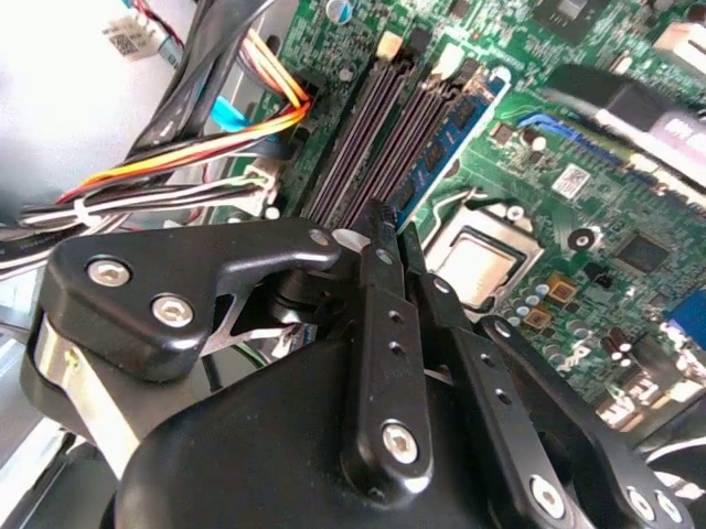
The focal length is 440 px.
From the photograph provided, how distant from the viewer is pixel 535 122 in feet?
0.54

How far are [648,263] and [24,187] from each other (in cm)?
30.5

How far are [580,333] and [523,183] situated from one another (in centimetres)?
8.7

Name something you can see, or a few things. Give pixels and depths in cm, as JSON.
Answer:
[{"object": "CPU socket", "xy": [478, 269], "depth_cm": 20.6}]

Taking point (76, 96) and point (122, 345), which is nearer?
point (122, 345)

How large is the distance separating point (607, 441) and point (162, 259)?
100mm

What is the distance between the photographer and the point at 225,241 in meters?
0.10

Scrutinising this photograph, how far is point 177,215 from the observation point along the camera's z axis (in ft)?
0.71

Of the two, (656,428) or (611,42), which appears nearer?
(611,42)

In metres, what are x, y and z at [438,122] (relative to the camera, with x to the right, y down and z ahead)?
(0.034, -0.055, 0.173)

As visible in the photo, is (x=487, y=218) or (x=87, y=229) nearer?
(x=87, y=229)

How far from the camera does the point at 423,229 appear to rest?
0.666ft

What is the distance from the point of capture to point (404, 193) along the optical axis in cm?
17.0

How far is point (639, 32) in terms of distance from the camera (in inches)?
6.26

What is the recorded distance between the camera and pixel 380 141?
178 millimetres

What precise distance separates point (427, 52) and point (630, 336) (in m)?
0.18

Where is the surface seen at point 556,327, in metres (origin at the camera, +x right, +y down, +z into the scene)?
(0.108, 0.035, 0.229)

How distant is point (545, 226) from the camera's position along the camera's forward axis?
0.20 meters
